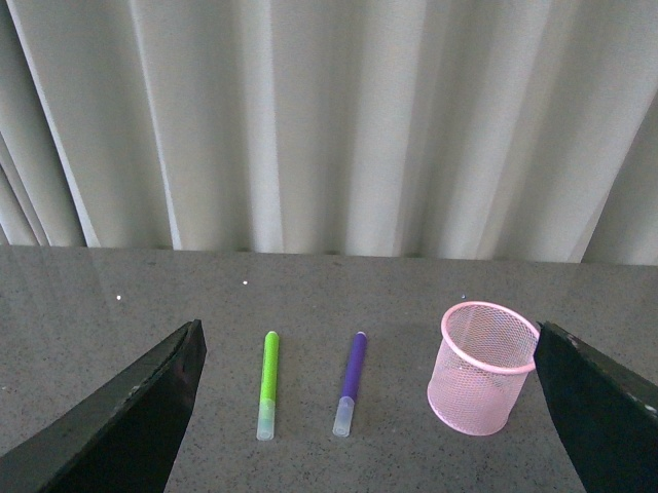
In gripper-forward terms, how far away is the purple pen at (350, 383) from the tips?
22.6 centimetres
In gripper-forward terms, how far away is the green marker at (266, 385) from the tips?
21.8 centimetres
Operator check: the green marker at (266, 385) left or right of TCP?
left
